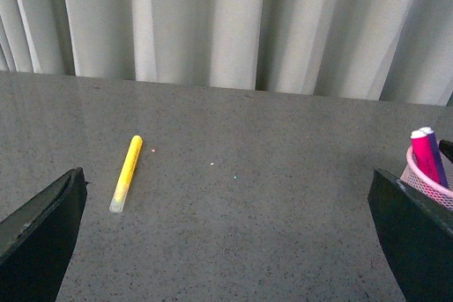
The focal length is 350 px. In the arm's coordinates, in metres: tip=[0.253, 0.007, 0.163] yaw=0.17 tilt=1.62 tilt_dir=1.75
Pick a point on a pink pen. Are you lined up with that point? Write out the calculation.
Pink pen: pixel (419, 141)
Going straight down, the gripper lands: below the picture
Offset right in the picture ≈ 0.229 m
Offset up in the picture ≈ 0.223 m
Picture right, in the arm's axes = (cos(yaw), sin(yaw)) = (cos(0.17), sin(0.17)) = (0.986, 0.169)
Picture up, in the arm's axes = (-sin(yaw), cos(yaw)) = (-0.169, 0.986)
Move = offset right · picture right + offset up · picture up = 0.229 · (0.986, 0.169) + 0.223 · (-0.169, 0.986) = (0.188, 0.259) m
New position = tip + move = (0.253, 0.007) + (0.188, 0.259) = (0.441, 0.266) m
Length of the move = √(0.188² + 0.259²) = 0.320 m
Lined up (within 0.02 m)? 0.320 ≥ 0.02, so no
